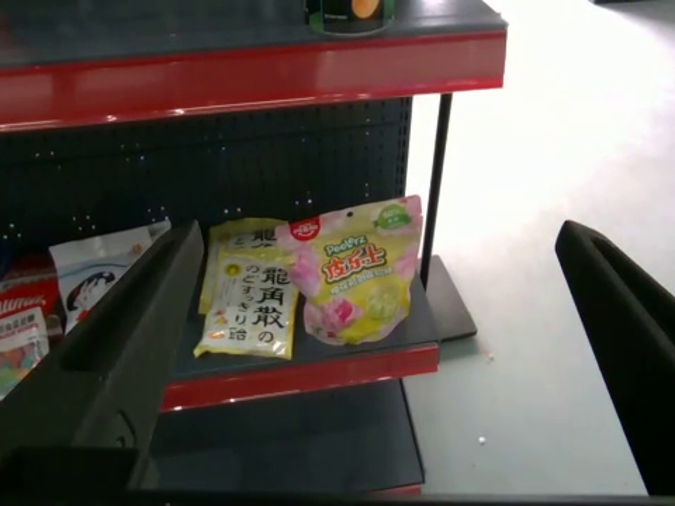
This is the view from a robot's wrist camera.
For my depth test, please say which of the yellow-white bag at pixel (x=252, y=288) and pixel (x=37, y=118) is the farther object.
The yellow-white bag at pixel (x=252, y=288).
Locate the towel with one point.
No towel in this image.
